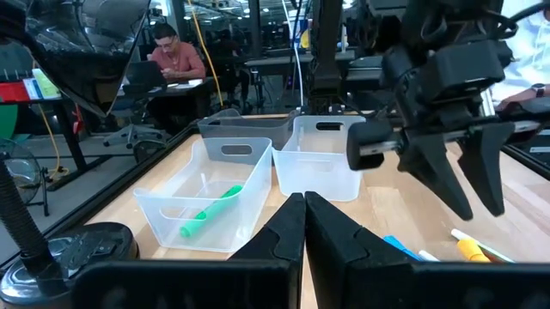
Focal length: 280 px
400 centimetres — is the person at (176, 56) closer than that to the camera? Yes
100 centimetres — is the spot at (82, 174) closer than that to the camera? No
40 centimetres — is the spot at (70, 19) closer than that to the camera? Yes
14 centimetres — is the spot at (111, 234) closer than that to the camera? No
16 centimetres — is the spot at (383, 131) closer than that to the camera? No
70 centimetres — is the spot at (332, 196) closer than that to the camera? Yes
